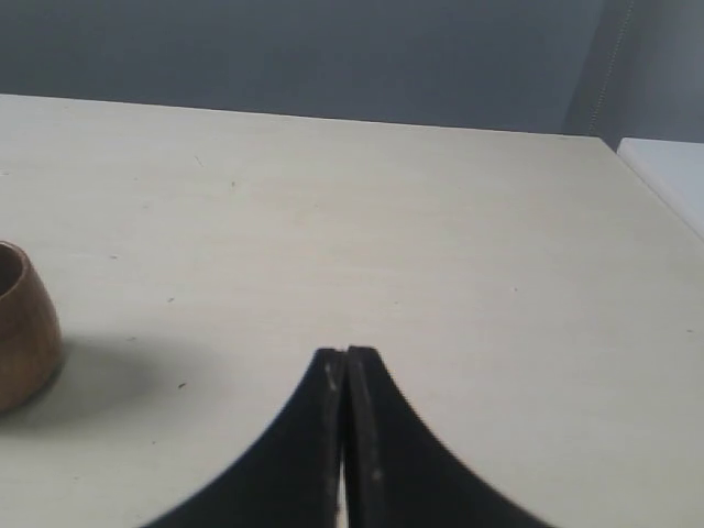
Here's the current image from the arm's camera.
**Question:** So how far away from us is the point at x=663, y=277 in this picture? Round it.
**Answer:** Around 45 cm.

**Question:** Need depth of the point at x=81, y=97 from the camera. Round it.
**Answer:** Around 95 cm.

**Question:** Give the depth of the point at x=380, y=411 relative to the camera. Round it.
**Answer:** Around 9 cm.

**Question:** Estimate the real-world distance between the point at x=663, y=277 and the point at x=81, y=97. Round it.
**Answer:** Around 92 cm.

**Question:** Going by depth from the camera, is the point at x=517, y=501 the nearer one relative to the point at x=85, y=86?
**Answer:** Yes.

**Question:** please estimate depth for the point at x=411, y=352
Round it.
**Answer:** Around 36 cm.

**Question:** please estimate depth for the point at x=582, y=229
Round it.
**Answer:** Around 51 cm.

